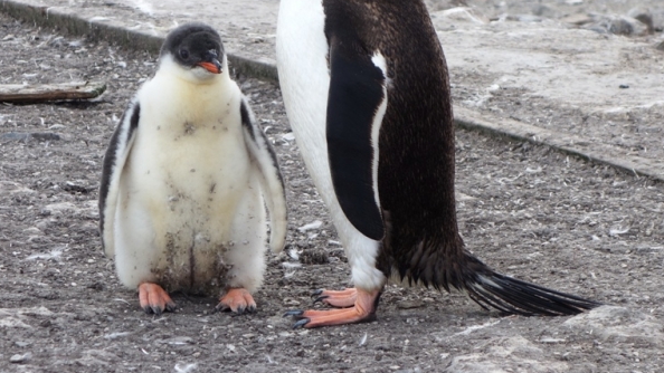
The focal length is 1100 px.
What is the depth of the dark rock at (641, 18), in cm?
907.8
